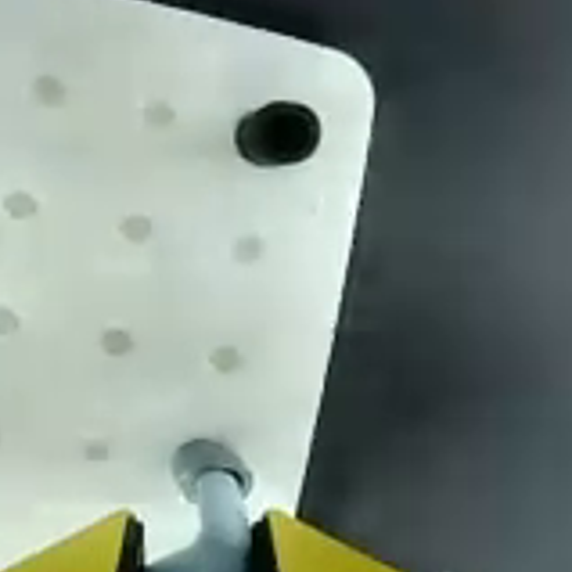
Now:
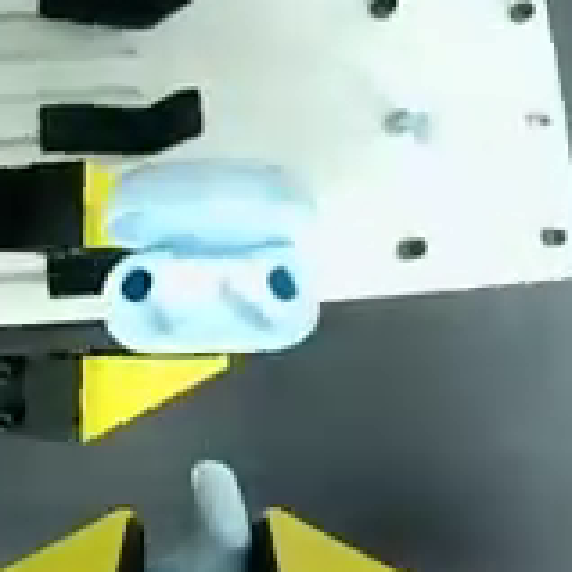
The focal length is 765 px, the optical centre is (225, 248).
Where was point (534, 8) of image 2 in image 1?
[321, 132]
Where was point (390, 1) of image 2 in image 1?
out of view
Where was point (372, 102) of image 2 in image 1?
out of view
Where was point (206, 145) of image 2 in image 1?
out of view
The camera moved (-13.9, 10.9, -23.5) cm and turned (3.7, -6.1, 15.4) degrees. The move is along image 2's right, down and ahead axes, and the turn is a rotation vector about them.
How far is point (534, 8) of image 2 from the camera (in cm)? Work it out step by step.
In image 1: (321, 132)
Lens distortion: too large to triangulate
Depth ≈ 36.9 cm
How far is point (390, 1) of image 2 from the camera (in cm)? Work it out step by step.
In image 1: out of view, so can't triangulate
Depth ≈ 35.0 cm
